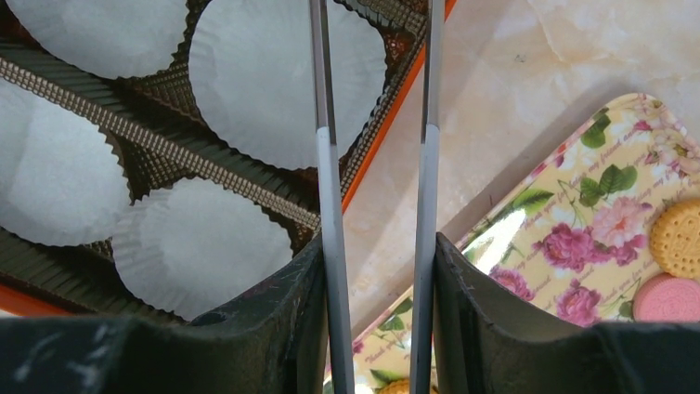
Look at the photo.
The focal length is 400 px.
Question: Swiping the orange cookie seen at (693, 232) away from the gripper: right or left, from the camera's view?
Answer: right

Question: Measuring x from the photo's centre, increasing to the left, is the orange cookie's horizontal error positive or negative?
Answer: negative

